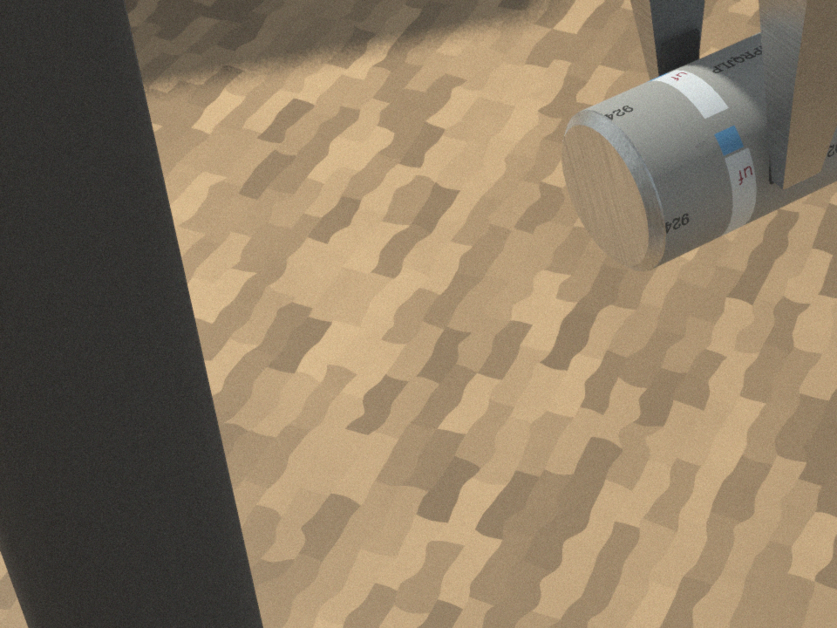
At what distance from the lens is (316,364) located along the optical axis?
1.19 metres

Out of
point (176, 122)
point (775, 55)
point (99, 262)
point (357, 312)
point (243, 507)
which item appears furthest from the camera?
point (176, 122)

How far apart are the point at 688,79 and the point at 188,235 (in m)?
0.56

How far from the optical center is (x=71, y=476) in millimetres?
469

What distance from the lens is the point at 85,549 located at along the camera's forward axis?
0.49 metres

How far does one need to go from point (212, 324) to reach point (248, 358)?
1.53 inches

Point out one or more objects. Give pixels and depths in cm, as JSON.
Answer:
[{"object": "can", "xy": [679, 160], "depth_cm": 75.8}]

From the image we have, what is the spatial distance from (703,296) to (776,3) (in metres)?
0.55

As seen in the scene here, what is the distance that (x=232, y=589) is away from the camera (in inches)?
20.94

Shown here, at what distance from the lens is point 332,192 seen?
4.329ft

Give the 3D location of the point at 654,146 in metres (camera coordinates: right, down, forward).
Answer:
(0.087, -0.062, 0.757)

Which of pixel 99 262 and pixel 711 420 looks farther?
pixel 711 420

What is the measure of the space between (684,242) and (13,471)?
0.36 m

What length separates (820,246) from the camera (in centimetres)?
128.7

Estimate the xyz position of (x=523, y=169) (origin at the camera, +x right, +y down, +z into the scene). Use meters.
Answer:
(0.069, -0.094, 1.345)

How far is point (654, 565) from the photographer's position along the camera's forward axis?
3.495ft

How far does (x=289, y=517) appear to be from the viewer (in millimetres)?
1086

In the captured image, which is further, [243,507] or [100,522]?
[243,507]
